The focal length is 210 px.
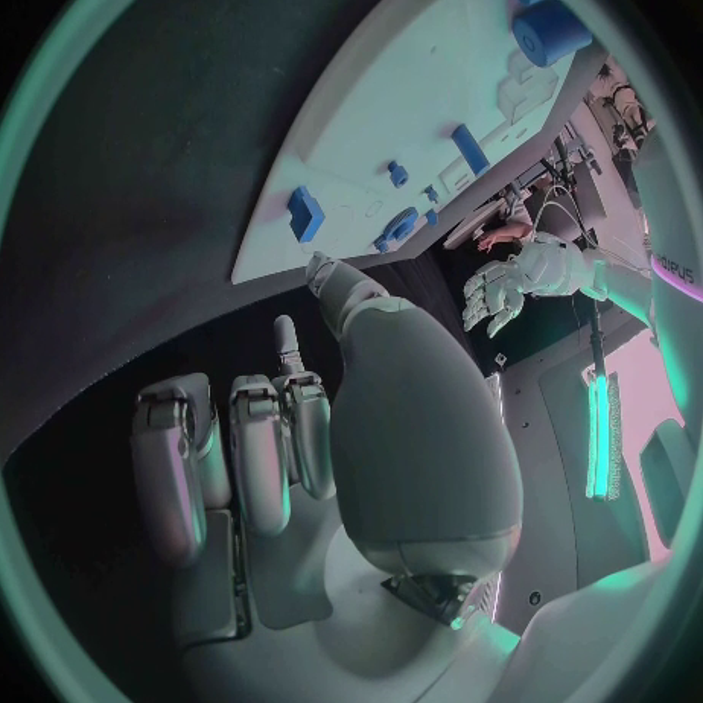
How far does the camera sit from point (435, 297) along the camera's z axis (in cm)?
201.3

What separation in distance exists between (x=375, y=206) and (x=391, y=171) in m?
0.083

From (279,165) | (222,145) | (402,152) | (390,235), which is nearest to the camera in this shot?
(222,145)

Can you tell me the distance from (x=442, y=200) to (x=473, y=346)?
2.812m

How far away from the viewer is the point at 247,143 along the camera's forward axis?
0.248ft

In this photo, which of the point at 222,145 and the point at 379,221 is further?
the point at 379,221

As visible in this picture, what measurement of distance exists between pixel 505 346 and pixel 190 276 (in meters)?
3.211

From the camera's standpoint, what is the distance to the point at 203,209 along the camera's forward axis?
0.291 ft

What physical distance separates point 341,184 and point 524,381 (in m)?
2.759

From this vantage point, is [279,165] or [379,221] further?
[379,221]

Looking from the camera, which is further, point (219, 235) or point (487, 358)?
point (487, 358)

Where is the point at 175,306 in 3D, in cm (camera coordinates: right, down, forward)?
(-14.9, -3.1, 13.3)

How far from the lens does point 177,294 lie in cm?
12.5

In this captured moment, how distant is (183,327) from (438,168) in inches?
12.66

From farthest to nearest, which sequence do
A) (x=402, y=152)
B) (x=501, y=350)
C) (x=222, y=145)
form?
(x=501, y=350), (x=402, y=152), (x=222, y=145)

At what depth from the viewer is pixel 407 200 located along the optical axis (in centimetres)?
23.9

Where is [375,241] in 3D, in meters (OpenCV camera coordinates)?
(0.038, -0.141, 0.308)

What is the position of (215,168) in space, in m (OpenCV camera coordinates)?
(-0.068, -0.076, 0.074)

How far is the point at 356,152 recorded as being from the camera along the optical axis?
0.103 metres

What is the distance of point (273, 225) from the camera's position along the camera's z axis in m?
0.138

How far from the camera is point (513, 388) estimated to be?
1.998 metres

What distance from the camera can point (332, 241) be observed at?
0.736 feet
